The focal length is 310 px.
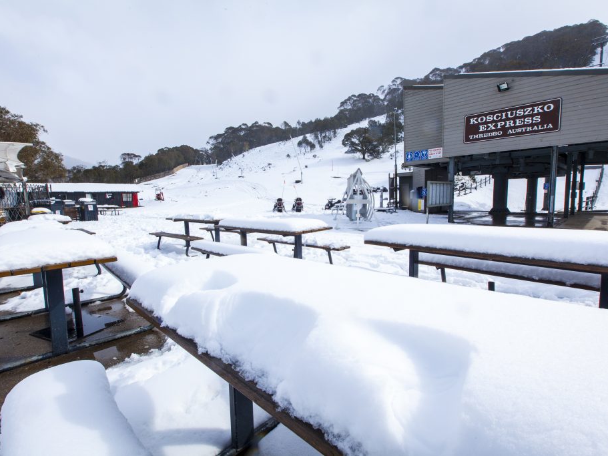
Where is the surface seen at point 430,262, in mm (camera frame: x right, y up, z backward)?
(1613, -441, -3918)

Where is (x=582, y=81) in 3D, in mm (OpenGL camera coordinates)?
(8834, 4650, -9698)

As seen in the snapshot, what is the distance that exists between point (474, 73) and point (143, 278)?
538 inches

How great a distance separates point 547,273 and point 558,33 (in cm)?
7864

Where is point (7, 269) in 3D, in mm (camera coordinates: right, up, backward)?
(-2354, -328, -2484)

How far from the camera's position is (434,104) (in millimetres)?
13501

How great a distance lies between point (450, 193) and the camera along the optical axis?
1265 cm

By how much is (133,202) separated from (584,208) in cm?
4115

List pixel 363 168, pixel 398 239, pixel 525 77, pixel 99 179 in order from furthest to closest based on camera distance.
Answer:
pixel 99 179 > pixel 363 168 > pixel 525 77 > pixel 398 239

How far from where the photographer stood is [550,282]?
2.98 meters

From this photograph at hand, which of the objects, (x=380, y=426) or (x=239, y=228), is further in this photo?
(x=239, y=228)

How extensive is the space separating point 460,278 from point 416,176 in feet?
51.2

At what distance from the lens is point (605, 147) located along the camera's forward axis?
10.9 m

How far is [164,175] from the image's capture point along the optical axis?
229ft

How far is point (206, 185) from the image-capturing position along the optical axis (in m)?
45.1

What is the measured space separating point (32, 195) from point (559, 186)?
4326cm

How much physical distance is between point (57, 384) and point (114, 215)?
24.9m

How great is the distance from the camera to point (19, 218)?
13.2 metres

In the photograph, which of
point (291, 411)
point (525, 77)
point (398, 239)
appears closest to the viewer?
point (291, 411)

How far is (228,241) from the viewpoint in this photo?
9215mm

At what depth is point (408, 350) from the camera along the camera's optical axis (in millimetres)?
914

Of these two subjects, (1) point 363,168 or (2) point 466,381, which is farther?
(1) point 363,168

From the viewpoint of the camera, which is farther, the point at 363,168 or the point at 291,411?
the point at 363,168
